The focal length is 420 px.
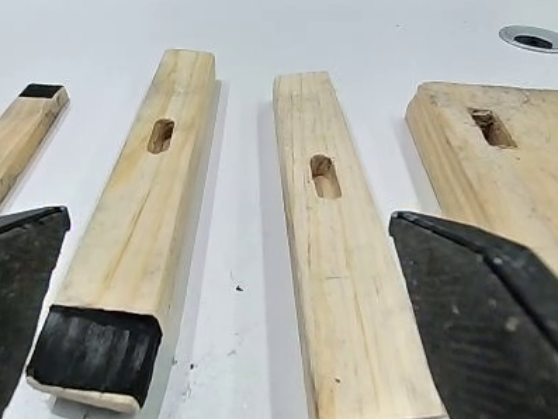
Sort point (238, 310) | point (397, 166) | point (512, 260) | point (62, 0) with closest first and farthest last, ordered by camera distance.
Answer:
point (512, 260) < point (238, 310) < point (397, 166) < point (62, 0)

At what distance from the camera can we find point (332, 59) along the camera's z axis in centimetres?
33.6

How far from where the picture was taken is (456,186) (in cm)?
20.0

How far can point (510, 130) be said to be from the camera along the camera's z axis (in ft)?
0.73

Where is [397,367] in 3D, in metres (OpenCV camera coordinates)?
(0.033, 0.044, 0.123)

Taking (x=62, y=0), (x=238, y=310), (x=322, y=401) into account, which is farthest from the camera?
(x=62, y=0)

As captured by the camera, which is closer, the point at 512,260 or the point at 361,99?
the point at 512,260

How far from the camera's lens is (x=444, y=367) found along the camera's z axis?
8.0cm

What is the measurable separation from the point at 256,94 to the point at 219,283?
0.16 meters

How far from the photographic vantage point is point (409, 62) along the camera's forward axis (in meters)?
0.34

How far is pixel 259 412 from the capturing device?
13.4 cm

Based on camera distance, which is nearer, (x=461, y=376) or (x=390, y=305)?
(x=461, y=376)

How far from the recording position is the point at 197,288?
164mm

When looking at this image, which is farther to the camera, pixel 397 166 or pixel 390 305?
pixel 397 166

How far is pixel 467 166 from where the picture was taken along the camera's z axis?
0.648 ft

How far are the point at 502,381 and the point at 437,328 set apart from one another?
1.9cm

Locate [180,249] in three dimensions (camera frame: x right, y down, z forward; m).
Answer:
(-0.039, 0.016, 0.167)

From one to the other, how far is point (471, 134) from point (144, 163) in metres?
0.16

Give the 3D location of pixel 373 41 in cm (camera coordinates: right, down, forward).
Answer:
(7.9, -14.3, 36.8)

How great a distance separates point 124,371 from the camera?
0.385 ft

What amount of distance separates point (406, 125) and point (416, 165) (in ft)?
0.13

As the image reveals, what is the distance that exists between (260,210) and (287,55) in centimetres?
18.4

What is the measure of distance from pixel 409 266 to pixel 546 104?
208mm
